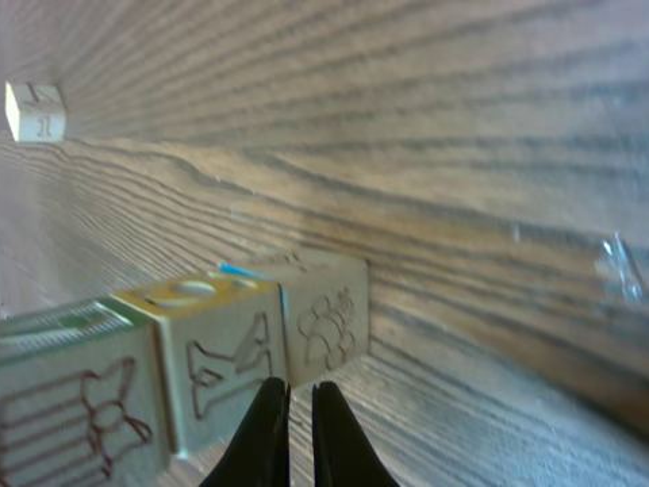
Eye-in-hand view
I want to know how far pixel (395, 394) is from the camera. Answer in a sentence. Answer: That's 12.3cm.
I wonder if pixel (92, 234) is further away from the camera than pixel (390, 434). Write 1 for yes and 0 for no. Answer: 1
Depth check: which is nearer the camera, pixel (519, 112) or pixel (276, 157)? Answer in a sentence. Answer: That would be pixel (519, 112).
Find the depth of pixel (57, 88). Tell me briefly. Answer: Looks like 31.5cm.
Work out how far pixel (276, 157) is from pixel (395, 394). Tell me briefly. Answer: Around 8.2cm, point to point.
Give me the depth of pixel (68, 187). Answer in a sentence. Answer: The camera is 33.3cm from pixel (68, 187).
I'd like to know the distance between pixel (92, 234) and pixel (68, 187). Answer in a sentence. Answer: It comes to 5.8cm.
